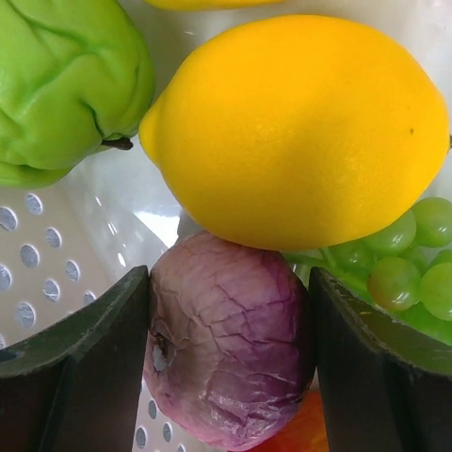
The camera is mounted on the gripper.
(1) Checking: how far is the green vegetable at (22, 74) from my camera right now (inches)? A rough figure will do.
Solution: 4 in
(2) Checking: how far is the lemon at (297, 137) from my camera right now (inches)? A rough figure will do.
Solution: 4 in
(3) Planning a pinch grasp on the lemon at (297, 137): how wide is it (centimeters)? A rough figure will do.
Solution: 7 cm
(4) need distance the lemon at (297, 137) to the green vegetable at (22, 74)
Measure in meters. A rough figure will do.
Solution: 0.07 m
